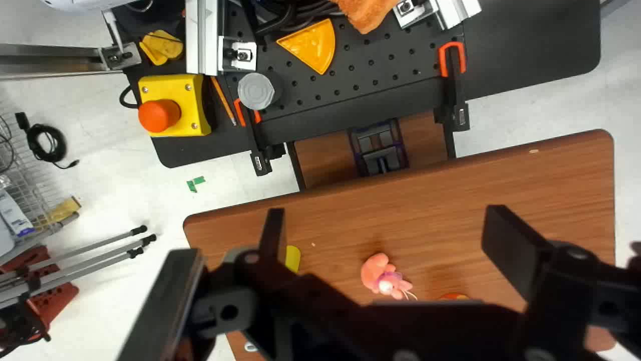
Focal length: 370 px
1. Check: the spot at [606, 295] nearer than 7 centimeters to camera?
No.
